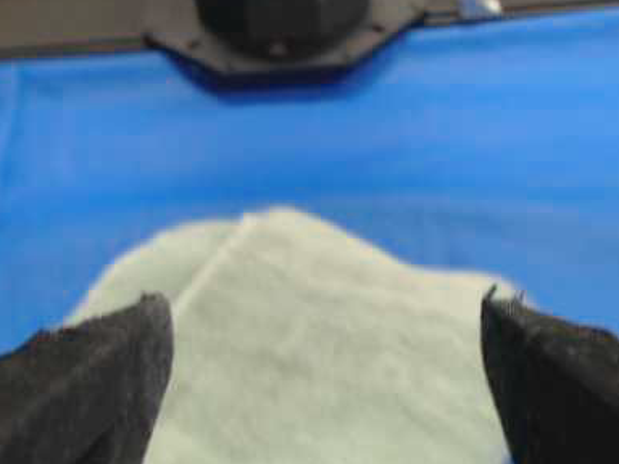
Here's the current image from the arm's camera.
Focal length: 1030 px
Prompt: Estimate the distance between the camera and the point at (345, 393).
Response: About 41.2cm

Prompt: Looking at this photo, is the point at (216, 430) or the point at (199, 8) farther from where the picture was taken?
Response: The point at (199, 8)

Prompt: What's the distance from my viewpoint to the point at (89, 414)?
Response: About 11.9cm

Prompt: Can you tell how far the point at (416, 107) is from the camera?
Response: About 60.6cm

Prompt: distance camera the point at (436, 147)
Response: About 58.3cm

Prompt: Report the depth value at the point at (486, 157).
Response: About 57.6cm

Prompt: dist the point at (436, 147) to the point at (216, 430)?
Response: About 24.6cm

